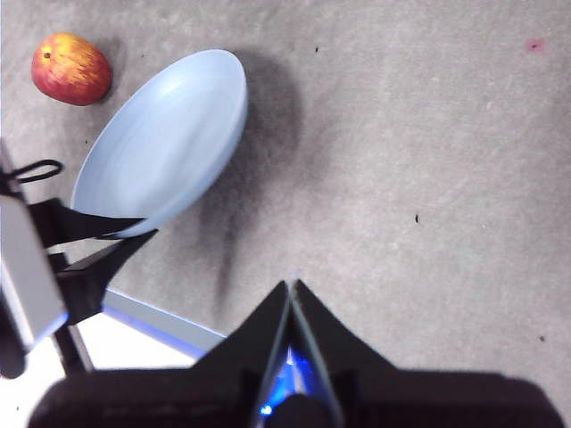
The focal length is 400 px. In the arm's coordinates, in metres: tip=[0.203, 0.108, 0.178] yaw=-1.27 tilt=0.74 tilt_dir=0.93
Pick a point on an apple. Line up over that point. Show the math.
Apple: pixel (72, 73)
Going straight down, the gripper lands at: (403, 295)
Gap right in the image ~ -0.315 m
Gap up in the image ~ 0.220 m
Image right, in the arm's axes = (cos(yaw), sin(yaw)) = (cos(-1.27), sin(-1.27)) = (0.296, -0.955)
Image up, in the arm's axes = (-sin(yaw), cos(yaw)) = (0.955, 0.296)
Move = gap right * image right + gap up * image up = -0.315 * (0.296, -0.955) + 0.220 * (0.955, 0.296) = (0.117, 0.366) m
New position = tip + move = (0.203, 0.108) + (0.117, 0.366) = (0.320, 0.474) m
Distance to move = sqrt(0.117**2 + 0.366**2) = 0.384 m
Already lined up (within 0.02 m)? 0.384 >= 0.02, so no
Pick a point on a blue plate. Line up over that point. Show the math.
Blue plate: pixel (169, 142)
Going straight down, the gripper lands at: (403, 295)
Gap right in the image ~ -0.200 m
Gap up in the image ~ 0.135 m
Image right, in the arm's axes = (cos(yaw), sin(yaw)) = (cos(-1.27), sin(-1.27)) = (0.296, -0.955)
Image up, in the arm's axes = (-sin(yaw), cos(yaw)) = (0.955, 0.296)
Move = gap right * image right + gap up * image up = -0.200 * (0.296, -0.955) + 0.135 * (0.955, 0.296) = (0.070, 0.231) m
New position = tip + move = (0.203, 0.108) + (0.070, 0.231) = (0.273, 0.339) m
Distance to move = sqrt(0.070**2 + 0.231**2) = 0.241 m
Already lined up (within 0.02 m)? 0.241 >= 0.02, so no
